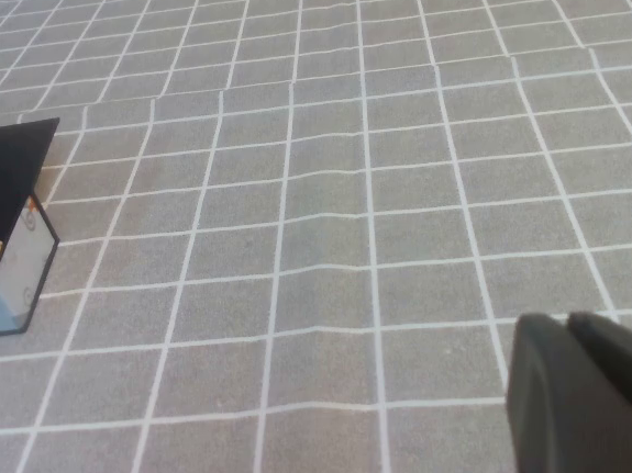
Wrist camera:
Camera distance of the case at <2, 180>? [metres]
0.35 metres
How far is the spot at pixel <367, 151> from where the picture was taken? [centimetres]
40 centimetres
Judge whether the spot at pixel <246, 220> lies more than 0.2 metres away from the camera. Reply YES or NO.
YES
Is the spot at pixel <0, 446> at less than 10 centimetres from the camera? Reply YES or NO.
NO
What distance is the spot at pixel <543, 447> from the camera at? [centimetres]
8 centimetres
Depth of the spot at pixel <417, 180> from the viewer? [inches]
15 inches
